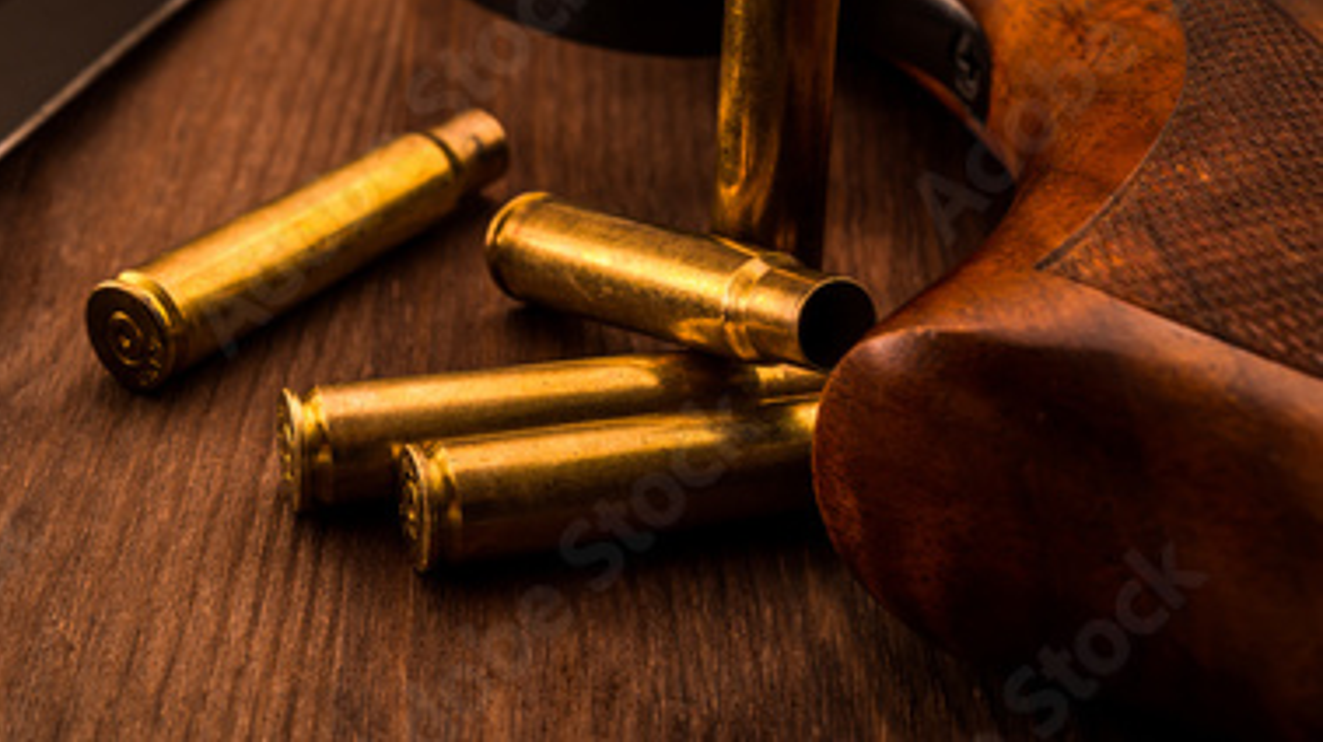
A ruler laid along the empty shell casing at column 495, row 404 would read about 3.7 centimetres.
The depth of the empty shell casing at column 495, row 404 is 18.6 centimetres.
